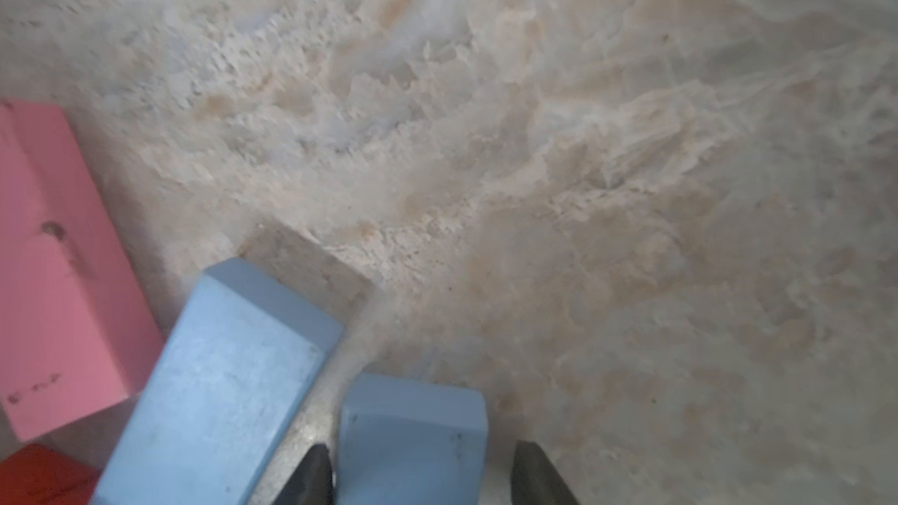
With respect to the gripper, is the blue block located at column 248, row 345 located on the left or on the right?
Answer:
Left.
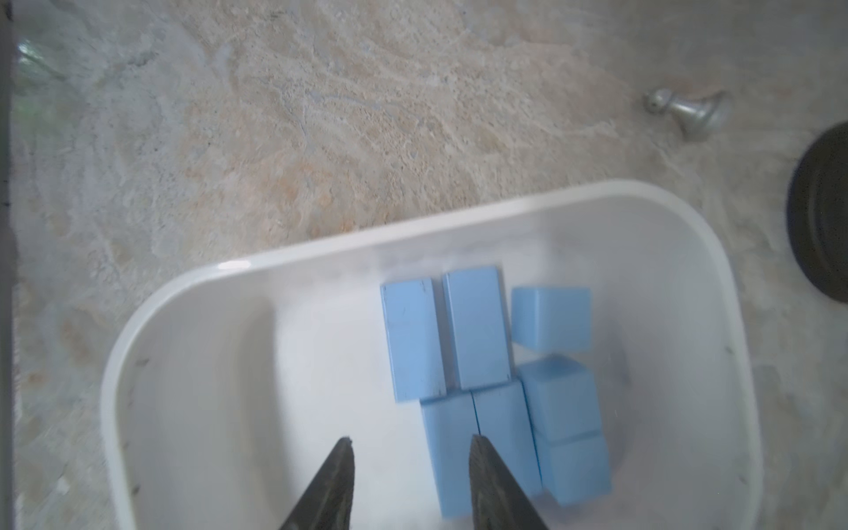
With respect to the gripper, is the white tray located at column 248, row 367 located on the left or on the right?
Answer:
Left.
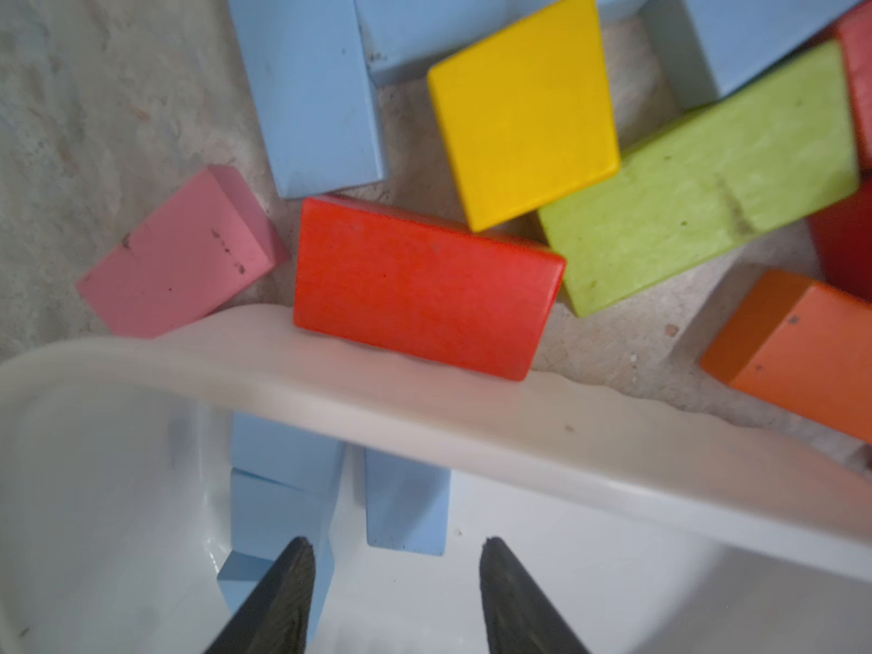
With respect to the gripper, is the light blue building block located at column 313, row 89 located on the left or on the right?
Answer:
Left.
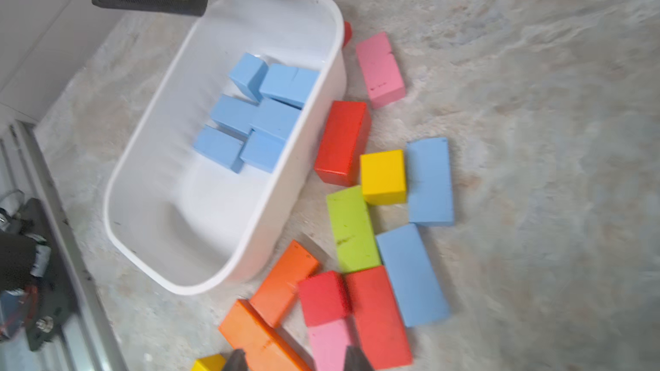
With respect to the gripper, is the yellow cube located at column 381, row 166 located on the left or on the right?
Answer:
Right.
